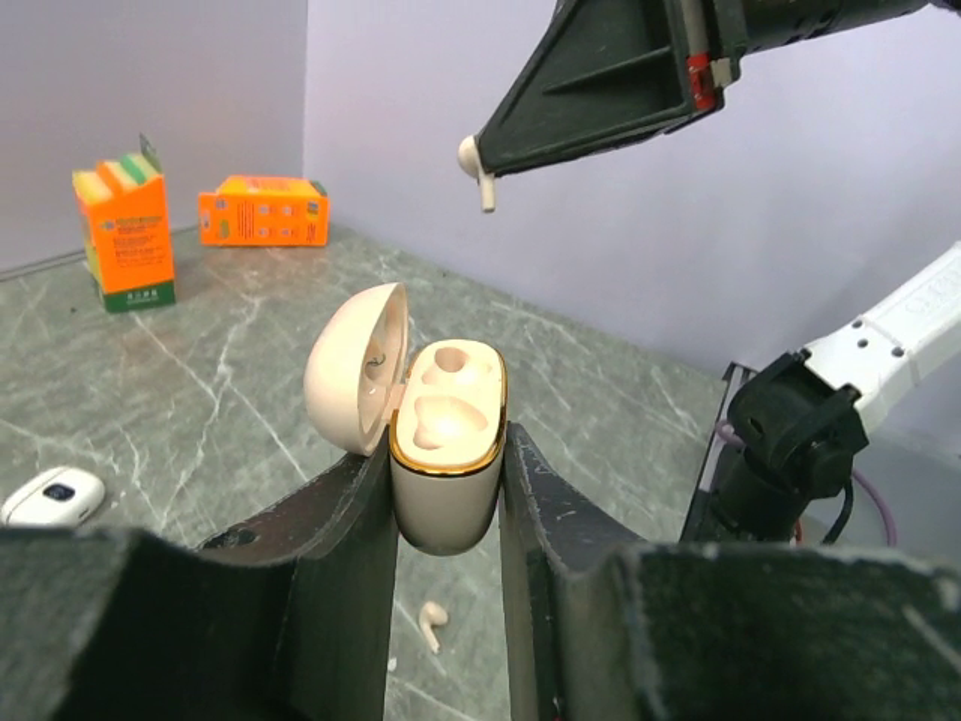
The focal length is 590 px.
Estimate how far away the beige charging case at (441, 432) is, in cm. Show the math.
Actual size: about 5.0 cm
Edge pixels: (340, 309), (496, 499)
Size in pixels = sqrt((496 - 340)^2 + (499 - 309)^2) = 246 px
Distance from the camera = focal length * actual size / size in pixels = 590 * 5.0 / 246 = 12.0 cm
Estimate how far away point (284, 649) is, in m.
0.06
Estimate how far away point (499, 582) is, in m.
0.41
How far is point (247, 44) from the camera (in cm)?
76.7
